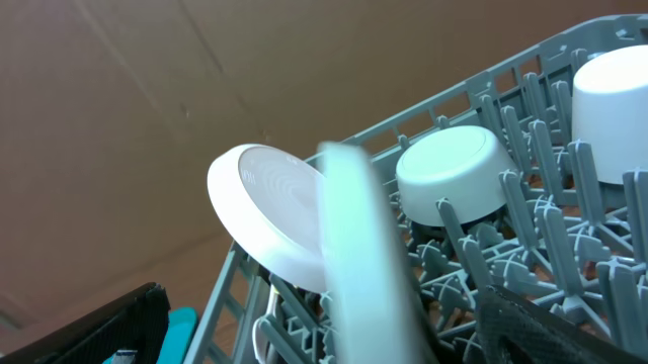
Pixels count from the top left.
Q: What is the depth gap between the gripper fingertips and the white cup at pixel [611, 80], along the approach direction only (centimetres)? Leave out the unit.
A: 16.6
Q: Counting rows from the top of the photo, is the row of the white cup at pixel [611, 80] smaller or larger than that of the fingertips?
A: smaller
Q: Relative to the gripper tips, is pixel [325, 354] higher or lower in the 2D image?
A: lower
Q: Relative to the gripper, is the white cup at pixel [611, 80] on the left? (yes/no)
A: no
